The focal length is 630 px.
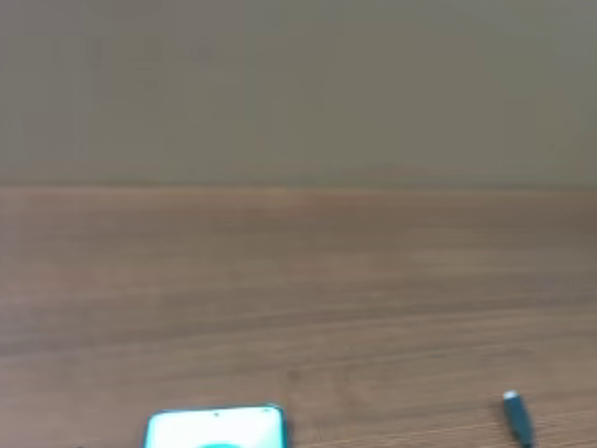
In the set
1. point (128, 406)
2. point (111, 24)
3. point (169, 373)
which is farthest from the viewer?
point (111, 24)

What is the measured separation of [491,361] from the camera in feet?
1.308

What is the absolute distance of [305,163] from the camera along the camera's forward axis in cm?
63.5

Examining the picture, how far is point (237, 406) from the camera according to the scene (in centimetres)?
35.8

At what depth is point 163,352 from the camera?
0.400 metres

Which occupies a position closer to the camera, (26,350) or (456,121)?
(26,350)

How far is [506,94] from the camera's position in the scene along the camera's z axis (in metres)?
0.628

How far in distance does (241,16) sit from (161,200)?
17.5 cm

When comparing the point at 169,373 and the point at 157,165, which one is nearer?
the point at 169,373

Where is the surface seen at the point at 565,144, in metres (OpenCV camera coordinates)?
(0.294, -0.089, 0.663)

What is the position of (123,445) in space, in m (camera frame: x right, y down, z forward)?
(-0.087, 0.112, 0.331)

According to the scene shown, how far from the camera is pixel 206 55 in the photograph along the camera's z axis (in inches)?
22.77

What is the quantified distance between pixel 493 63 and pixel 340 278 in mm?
287

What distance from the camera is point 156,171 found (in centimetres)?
62.0

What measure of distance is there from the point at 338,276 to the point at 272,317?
0.245 feet

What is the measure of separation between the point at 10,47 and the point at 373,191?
1.090ft

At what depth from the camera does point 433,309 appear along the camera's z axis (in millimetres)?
452

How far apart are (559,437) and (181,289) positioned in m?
0.274

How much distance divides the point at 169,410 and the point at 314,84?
349 millimetres

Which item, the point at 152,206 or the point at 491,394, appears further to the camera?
the point at 152,206

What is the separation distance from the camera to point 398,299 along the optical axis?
1.513ft

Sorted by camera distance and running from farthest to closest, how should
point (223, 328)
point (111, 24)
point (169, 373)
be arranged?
point (111, 24)
point (223, 328)
point (169, 373)

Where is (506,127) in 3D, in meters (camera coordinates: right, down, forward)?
(0.220, -0.103, 0.645)
